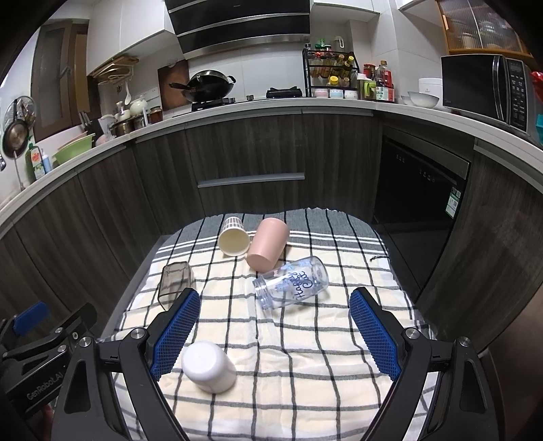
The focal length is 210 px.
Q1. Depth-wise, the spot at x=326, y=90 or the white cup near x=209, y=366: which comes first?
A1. white cup near x=209, y=366

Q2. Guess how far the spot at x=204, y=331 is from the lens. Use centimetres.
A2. 32.0

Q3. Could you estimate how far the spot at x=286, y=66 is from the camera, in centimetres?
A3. 113.2

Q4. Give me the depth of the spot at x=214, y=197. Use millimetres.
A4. 1141

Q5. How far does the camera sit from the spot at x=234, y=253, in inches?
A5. 19.0

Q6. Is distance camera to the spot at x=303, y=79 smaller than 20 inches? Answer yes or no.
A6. no

